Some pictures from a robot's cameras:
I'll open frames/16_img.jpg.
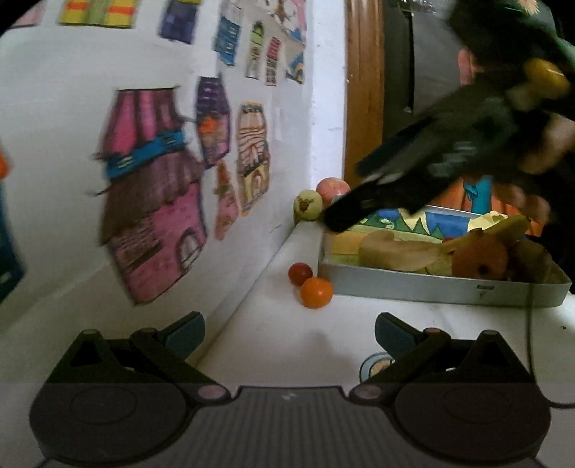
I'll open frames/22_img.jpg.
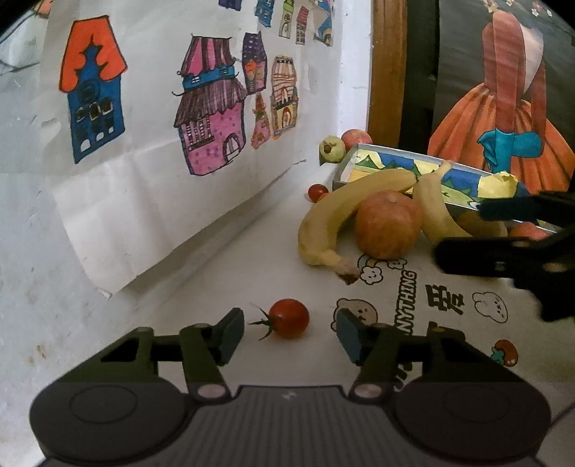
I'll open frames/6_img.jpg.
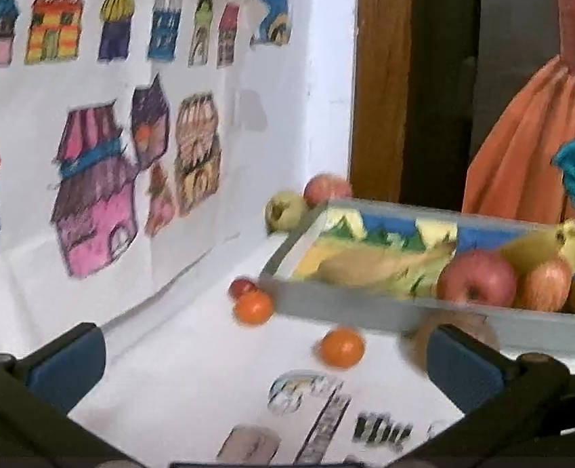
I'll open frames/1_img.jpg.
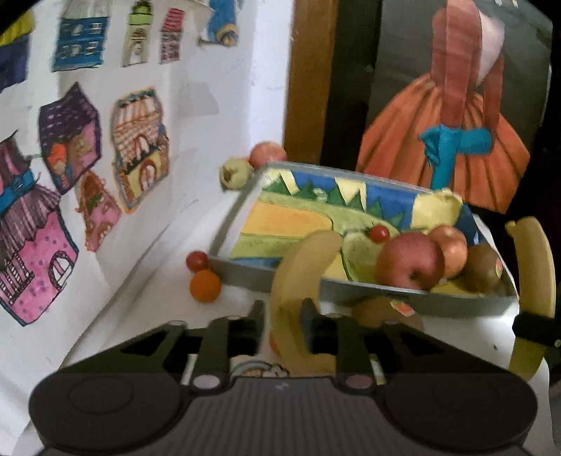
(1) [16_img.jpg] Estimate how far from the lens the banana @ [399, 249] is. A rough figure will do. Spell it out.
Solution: Twenty-four centimetres
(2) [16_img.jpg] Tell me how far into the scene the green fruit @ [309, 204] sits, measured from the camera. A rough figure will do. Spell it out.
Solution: Forty-three centimetres
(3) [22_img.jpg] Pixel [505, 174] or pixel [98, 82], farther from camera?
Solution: Pixel [505, 174]
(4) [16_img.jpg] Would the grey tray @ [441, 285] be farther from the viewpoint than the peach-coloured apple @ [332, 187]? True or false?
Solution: False
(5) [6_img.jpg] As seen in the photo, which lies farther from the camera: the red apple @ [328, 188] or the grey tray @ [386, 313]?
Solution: The red apple
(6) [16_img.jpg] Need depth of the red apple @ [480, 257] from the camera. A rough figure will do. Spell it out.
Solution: Twenty-three centimetres
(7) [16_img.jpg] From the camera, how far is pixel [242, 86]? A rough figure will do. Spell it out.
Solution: Twenty centimetres
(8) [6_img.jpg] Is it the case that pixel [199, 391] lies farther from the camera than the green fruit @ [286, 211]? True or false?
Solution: False
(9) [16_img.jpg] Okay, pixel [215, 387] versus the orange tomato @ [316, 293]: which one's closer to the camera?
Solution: Pixel [215, 387]
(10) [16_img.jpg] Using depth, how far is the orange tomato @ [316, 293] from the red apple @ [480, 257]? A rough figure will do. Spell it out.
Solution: Eighteen centimetres
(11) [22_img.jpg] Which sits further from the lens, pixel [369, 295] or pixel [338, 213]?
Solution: Pixel [338, 213]
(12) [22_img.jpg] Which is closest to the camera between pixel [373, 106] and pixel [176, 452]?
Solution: Pixel [176, 452]
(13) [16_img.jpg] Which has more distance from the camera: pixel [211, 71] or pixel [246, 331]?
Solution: Pixel [246, 331]
